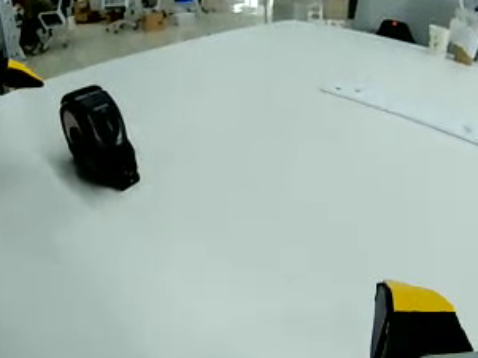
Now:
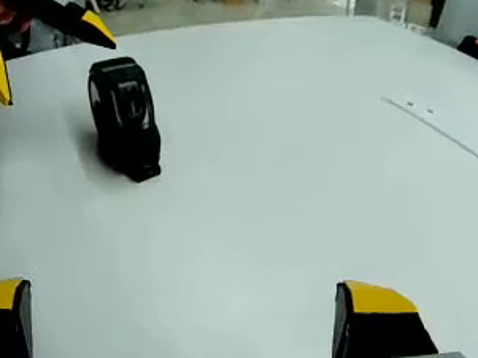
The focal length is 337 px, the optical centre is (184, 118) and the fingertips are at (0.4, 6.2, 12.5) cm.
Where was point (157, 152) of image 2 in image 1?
[134, 161]
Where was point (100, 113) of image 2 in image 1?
[78, 137]
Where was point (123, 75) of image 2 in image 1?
[94, 100]
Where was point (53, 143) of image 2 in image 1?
[32, 171]
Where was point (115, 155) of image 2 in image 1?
[96, 170]
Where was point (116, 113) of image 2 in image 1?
[95, 133]
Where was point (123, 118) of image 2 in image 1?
[101, 136]
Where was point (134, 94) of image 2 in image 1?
[109, 114]
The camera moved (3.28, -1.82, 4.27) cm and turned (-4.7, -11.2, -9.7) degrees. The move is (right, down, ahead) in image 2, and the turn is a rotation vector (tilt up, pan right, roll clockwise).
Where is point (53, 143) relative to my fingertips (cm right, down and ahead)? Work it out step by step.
In image 1: (32, 171)
Lens distortion: too large to triangulate
Estimated depth ≈ 32.5 cm
Right of the camera ≈ -13.4 cm
Down from the camera ≈ 2.5 cm
From the fingertips = (right, down, depth) − fingertips = (-13.4, 2.5, 32.5) − (0.4, 6.2, 12.5) = (-13.8, -3.7, 20.0) cm
Between the fingers? no
